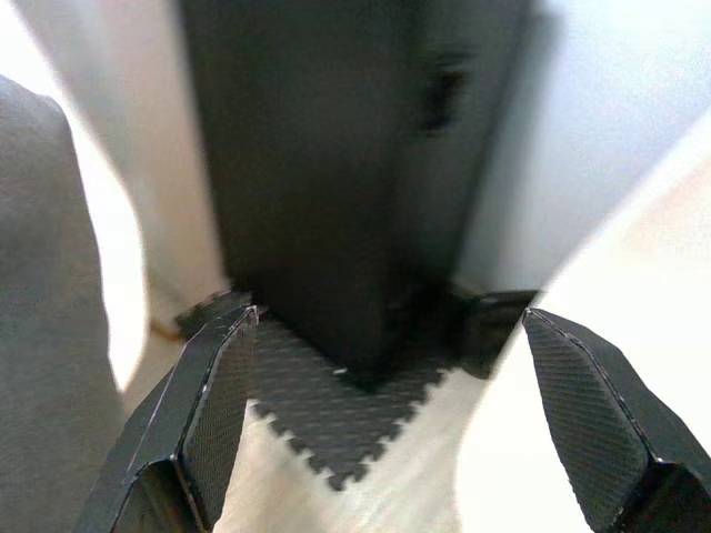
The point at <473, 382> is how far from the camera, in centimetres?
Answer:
91.9 centimetres
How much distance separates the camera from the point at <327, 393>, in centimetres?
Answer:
86.8 centimetres
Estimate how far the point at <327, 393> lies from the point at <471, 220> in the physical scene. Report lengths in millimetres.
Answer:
433 millimetres
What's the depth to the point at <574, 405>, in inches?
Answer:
3.5 inches
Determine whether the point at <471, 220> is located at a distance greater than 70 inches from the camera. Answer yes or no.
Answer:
no
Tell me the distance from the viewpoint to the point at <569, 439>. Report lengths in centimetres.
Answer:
9.0 centimetres
